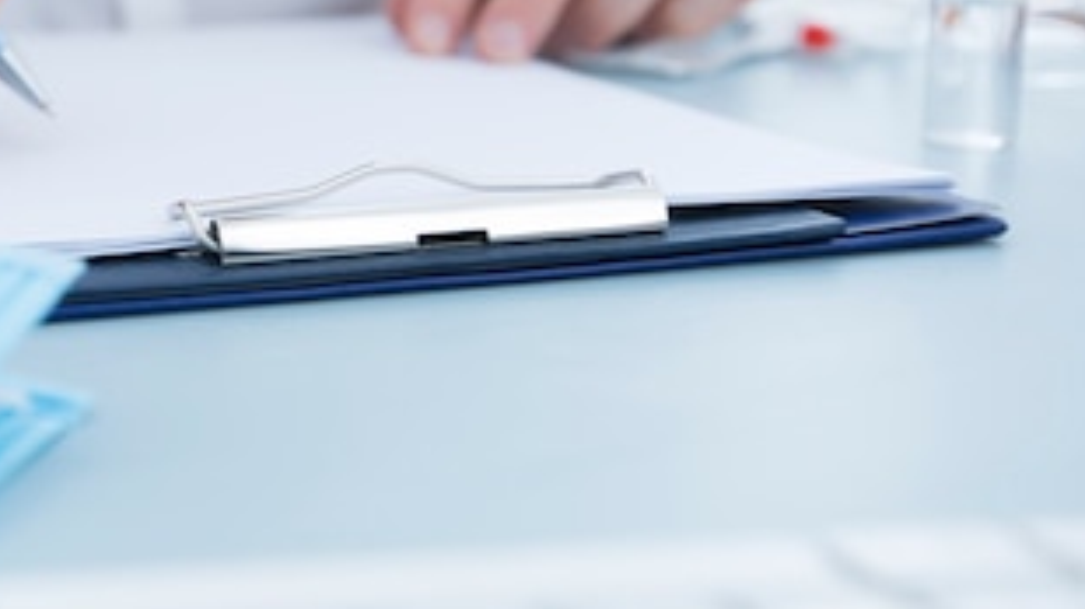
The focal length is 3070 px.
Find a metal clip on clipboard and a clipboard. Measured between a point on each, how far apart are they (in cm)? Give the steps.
Metal clip on clipboard: pixel (421, 218), depth ≈ 65.5 cm
Clipboard: pixel (379, 218), depth ≈ 65.2 cm
Offset in the image plane ≈ 0.9 cm
Depth offset = 65.5 - 65.2 = 0.3 cm
Straight-line distance = √(offset in the image plane² + depth offset²) = √(0.9² + 0.3²) = 0.9 cm
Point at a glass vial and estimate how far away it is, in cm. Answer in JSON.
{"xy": [978, 29], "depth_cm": 83.2}
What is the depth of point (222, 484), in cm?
54.3
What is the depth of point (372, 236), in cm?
64.9
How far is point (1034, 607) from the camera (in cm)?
47.1
